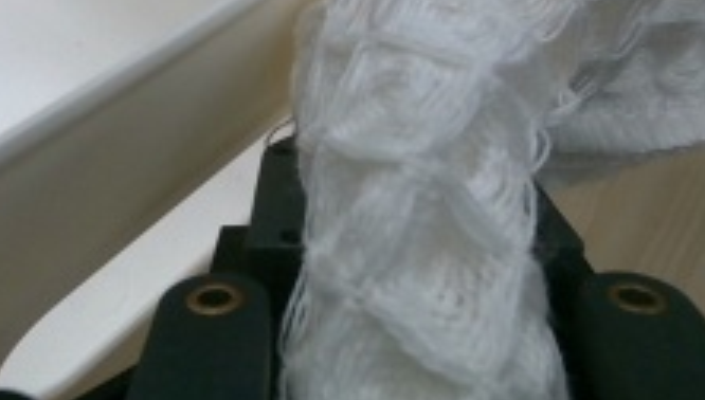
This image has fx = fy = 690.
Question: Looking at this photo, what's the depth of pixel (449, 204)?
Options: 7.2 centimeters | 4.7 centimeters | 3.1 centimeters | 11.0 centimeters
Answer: 7.2 centimeters

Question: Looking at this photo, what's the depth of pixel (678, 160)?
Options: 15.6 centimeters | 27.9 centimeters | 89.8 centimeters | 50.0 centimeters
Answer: 27.9 centimeters

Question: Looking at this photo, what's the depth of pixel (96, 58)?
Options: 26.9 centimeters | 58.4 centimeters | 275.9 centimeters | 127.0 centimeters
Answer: 26.9 centimeters

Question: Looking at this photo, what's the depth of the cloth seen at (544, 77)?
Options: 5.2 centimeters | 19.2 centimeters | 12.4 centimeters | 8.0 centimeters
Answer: 8.0 centimeters

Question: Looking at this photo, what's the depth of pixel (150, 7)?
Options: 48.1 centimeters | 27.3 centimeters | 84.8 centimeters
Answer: 27.3 centimeters

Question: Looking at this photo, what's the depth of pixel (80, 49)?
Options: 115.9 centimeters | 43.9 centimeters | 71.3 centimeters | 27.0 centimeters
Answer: 27.0 centimeters

